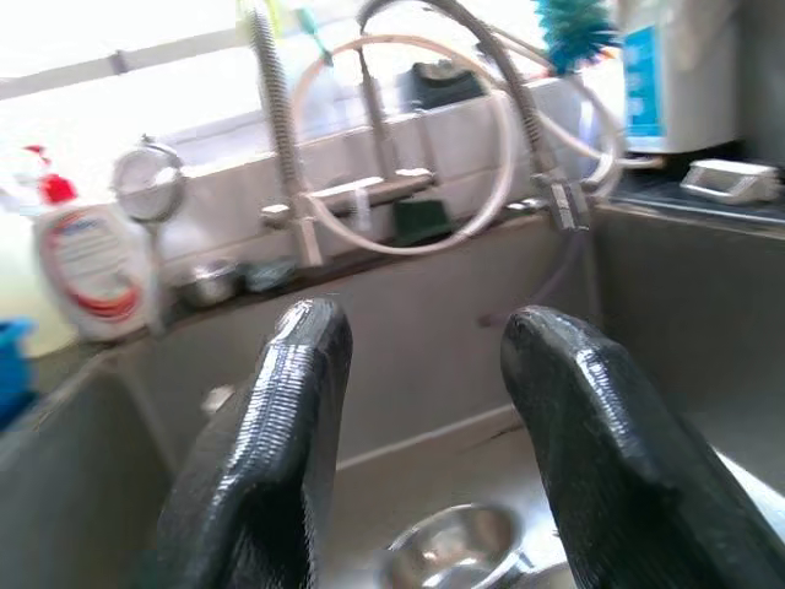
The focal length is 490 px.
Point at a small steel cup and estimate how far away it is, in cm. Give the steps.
Location: (456, 562)
Edges: (390, 545), (518, 545)
Span in the image = 518 − 390 = 128 px
Physical span ≈ 10.2 cm
Distance from the camera = focal length × physical span ÷ span in the image = 490 × 10.2 ÷ 128 = 39.0 cm
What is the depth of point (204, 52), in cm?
48.9
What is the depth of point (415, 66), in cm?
56.4
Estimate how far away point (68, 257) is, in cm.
43.7
